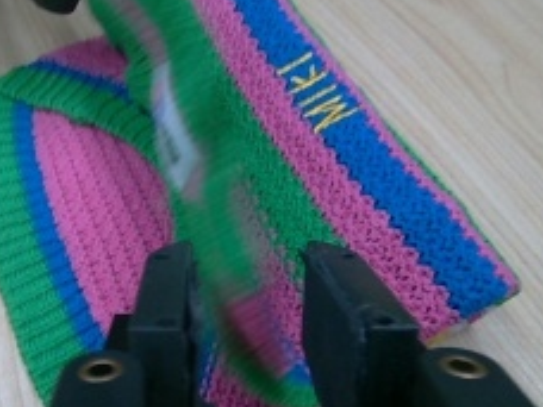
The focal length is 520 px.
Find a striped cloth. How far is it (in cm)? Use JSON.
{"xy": [134, 170], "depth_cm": 18.3}
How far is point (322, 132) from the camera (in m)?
0.162
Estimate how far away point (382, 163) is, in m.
0.155
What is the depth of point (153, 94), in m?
0.178
